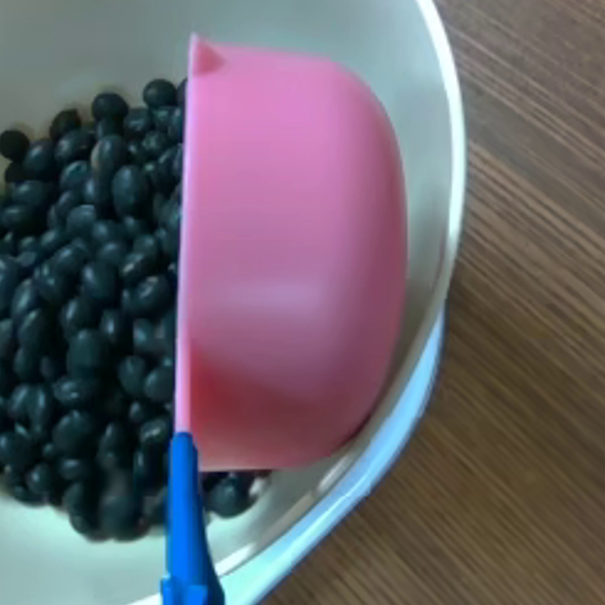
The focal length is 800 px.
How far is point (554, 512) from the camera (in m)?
0.208
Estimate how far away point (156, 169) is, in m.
0.199
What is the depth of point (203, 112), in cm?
12.3
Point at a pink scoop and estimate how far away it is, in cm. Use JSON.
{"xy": [282, 277], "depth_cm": 12.0}
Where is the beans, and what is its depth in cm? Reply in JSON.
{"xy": [60, 302], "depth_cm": 19.7}
